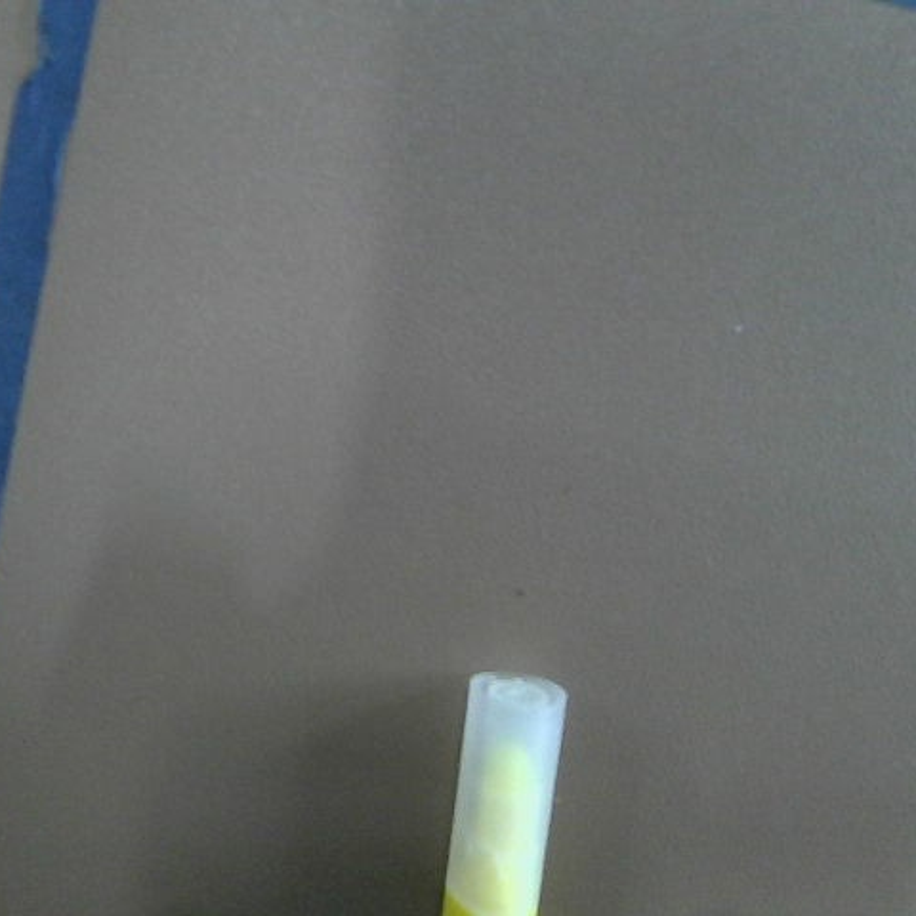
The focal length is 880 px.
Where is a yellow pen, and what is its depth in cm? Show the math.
Position in the image: (516, 710)
Edges: (458, 791), (550, 803)
Size in pixels = √((550 − 458)² + (803 − 791)²) = 93 px
Actual size ≈ 1.5 cm
Distance = focal length × actual size ÷ size in pixels = 880 × 1.5 ÷ 93 = 14.2 cm
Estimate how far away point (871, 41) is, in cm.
13.9
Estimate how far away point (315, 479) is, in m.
0.15
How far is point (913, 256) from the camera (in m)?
0.14
